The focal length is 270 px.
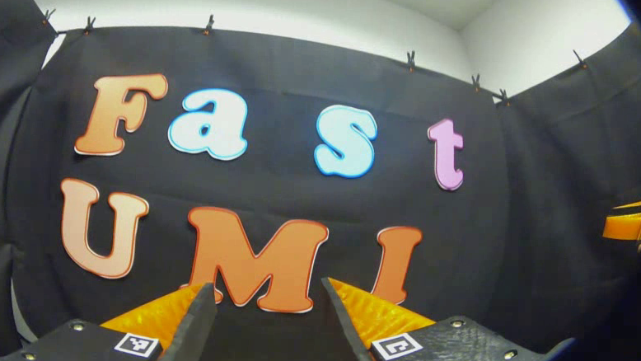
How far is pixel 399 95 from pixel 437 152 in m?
0.221

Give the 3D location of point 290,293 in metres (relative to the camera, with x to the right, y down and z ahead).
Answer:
(-0.052, 0.277, 0.517)

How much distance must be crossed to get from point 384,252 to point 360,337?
544 millimetres

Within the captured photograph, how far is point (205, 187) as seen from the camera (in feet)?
1.666

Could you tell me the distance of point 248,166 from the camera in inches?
21.59

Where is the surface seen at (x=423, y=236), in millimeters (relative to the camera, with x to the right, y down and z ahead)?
(269, 167, 633)

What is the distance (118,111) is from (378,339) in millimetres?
710

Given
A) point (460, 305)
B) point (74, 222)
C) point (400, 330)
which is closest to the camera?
point (400, 330)

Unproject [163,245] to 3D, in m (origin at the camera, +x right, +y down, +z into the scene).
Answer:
(-0.312, 0.162, 0.458)

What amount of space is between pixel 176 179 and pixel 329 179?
33.6 cm

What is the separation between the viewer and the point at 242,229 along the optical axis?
1.661ft

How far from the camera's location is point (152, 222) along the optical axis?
0.460 m

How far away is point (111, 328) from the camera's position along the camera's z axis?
0.227 ft

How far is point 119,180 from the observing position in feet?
1.491

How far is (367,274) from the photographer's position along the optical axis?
0.582 m

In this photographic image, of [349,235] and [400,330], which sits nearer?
[400,330]

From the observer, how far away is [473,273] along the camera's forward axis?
618mm

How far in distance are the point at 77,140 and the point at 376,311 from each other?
28.58 inches

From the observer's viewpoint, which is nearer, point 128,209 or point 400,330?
point 400,330

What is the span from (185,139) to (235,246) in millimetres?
287

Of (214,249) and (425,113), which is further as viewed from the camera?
(425,113)

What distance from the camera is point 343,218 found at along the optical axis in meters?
0.581

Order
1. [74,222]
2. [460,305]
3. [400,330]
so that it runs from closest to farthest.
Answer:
[400,330], [74,222], [460,305]
